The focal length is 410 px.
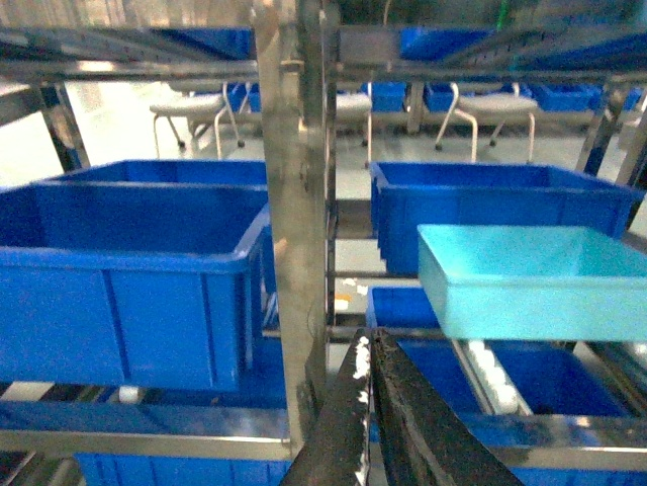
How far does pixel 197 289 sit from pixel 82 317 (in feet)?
0.433

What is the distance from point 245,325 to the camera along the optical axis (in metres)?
0.456

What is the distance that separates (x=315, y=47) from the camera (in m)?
0.225

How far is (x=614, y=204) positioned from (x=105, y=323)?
86.2 cm

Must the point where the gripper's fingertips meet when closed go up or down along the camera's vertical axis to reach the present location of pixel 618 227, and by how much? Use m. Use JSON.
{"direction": "up", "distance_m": 0.071}

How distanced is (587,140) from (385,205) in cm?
61.8

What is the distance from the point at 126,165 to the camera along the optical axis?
104.5cm

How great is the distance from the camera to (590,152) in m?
1.012

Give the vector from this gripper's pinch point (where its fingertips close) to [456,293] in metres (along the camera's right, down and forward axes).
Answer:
(0.158, 0.032, 0.451)

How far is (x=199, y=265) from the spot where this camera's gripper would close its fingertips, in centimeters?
32.4

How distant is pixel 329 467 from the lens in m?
0.061

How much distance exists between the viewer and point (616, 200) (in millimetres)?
770

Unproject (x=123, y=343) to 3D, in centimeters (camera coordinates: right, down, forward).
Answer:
(-22.6, 9.9, 44.3)

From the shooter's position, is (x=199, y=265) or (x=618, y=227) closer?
(x=199, y=265)

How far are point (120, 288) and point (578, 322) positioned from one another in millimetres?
579

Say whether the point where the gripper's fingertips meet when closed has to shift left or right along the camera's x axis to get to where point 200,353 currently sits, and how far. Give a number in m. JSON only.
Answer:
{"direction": "left", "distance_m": 0.152}

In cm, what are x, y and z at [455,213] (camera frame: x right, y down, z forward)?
(23.4, -7.5, 77.7)

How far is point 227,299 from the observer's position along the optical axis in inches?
16.56

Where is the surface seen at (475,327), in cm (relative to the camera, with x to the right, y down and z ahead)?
(20.1, 10.6, 57.4)

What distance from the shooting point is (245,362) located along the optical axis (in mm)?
469

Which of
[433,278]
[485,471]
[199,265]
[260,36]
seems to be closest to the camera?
[485,471]

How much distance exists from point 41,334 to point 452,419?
0.503 metres

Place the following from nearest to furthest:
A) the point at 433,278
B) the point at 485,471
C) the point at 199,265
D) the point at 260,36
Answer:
the point at 485,471 < the point at 260,36 < the point at 199,265 < the point at 433,278

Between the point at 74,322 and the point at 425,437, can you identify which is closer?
the point at 425,437

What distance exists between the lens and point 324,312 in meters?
0.323

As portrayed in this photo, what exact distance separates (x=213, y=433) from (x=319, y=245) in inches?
10.30

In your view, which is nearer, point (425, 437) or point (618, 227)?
point (425, 437)
